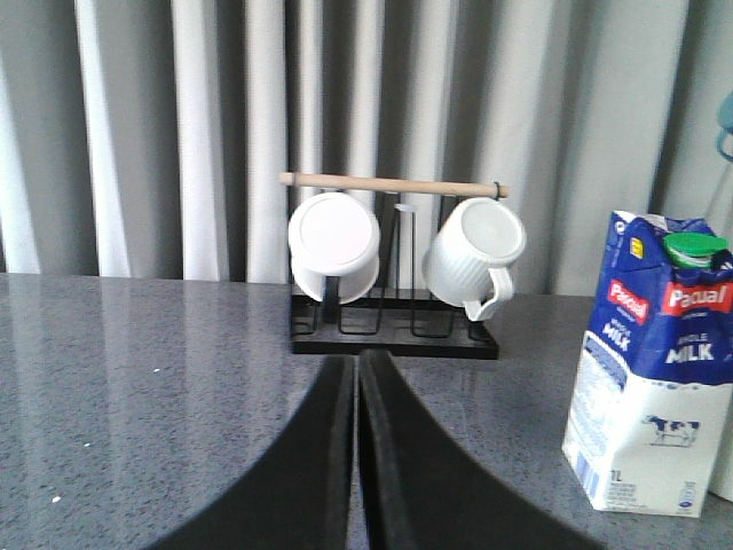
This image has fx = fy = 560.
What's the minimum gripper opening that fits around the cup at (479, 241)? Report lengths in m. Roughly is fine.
0.08
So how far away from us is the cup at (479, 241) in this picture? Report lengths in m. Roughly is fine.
0.53
